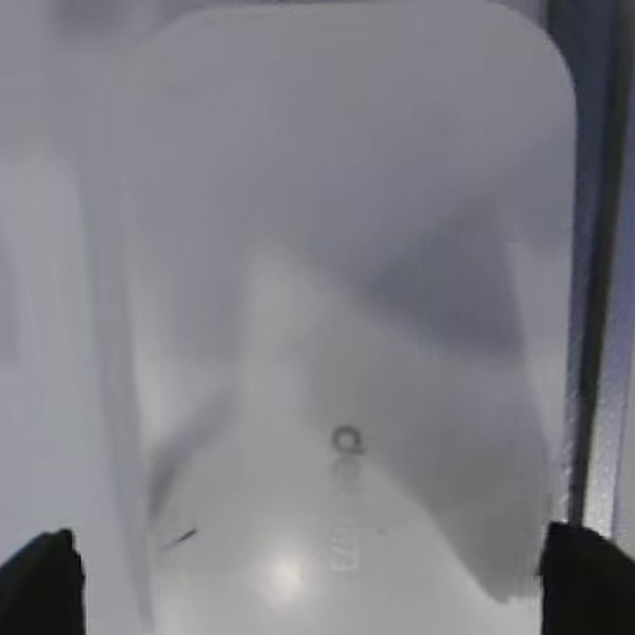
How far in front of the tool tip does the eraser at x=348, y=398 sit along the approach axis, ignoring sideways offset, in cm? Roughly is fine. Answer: 2cm.
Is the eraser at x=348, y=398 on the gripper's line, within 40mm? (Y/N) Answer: Y.
